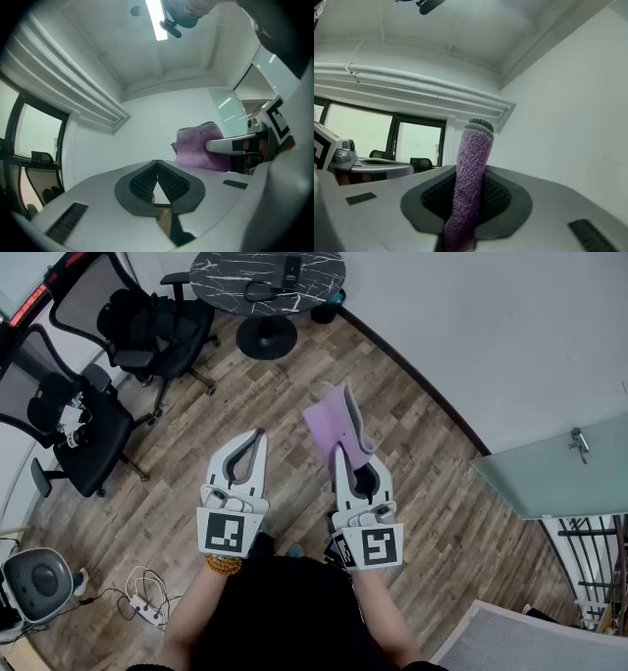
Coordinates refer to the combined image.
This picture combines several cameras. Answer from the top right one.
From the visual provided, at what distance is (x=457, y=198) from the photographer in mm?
86

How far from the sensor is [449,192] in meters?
0.09

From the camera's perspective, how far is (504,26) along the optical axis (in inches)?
49.06

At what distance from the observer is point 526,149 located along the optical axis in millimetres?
1323

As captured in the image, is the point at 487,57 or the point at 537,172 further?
the point at 487,57

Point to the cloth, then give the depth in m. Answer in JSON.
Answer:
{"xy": [470, 166], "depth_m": 0.089}

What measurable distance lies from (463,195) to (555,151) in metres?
1.30

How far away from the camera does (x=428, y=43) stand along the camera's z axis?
154.9 centimetres

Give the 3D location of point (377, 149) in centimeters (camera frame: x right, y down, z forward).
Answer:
(-147.1, 41.8, 124.1)

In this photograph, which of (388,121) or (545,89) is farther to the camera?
(388,121)

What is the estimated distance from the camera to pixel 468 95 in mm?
1422

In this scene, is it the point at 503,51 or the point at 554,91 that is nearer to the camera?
the point at 554,91

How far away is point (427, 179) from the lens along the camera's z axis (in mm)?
72

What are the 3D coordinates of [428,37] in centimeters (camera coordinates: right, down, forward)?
(-83.5, -171.6, 143.6)

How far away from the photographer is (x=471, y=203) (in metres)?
0.08

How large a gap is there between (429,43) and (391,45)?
786 millimetres

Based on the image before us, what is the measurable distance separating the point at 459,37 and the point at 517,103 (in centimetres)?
164.5

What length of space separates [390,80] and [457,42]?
1465 millimetres
